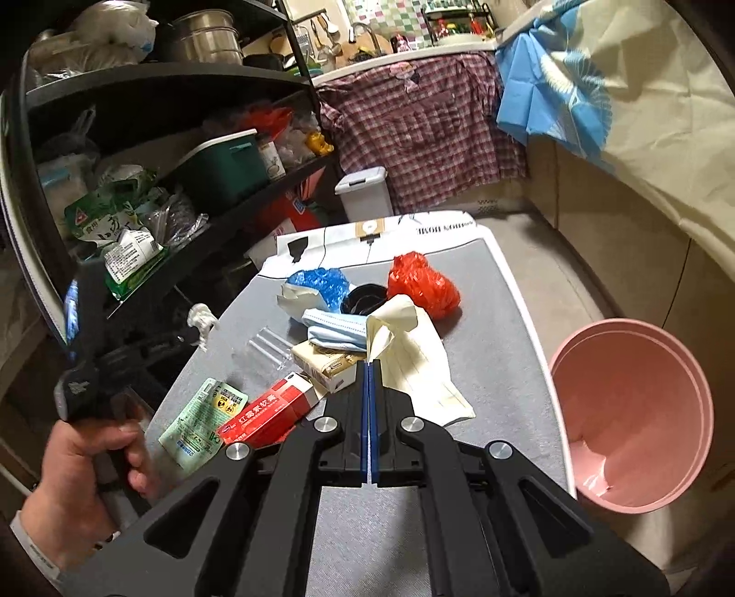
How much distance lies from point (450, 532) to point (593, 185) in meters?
0.778

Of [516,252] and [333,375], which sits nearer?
[333,375]

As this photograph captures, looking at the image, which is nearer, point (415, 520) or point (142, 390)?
point (415, 520)

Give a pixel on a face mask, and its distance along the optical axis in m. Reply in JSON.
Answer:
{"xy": [336, 329], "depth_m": 0.272}

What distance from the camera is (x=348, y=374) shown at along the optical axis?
0.260 metres

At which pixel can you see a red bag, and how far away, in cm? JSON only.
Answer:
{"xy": [421, 285], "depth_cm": 27.7}

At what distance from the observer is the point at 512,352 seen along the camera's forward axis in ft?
0.789

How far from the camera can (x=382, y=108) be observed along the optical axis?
0.966m

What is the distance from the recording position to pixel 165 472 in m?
0.216

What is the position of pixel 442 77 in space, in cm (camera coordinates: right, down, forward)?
(30.2, -90.3, 84.2)

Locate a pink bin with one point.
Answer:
(639, 413)

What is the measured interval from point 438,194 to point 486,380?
1.083m

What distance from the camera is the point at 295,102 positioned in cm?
98.9

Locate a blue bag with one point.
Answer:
(319,283)

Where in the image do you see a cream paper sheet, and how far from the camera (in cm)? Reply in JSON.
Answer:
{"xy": [414, 354], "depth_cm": 14.7}

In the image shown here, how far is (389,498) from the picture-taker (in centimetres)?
17.3

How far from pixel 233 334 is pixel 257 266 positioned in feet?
1.024

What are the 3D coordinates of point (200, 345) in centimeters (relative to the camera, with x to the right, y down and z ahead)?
(-18.1, 4.7, 26.5)

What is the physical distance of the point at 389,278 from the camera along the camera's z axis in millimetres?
285

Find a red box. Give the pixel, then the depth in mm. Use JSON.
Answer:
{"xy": [271, 409], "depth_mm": 241}

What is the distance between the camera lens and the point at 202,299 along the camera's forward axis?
0.596m

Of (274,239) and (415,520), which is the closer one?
(415,520)

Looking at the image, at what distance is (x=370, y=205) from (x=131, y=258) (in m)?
0.867
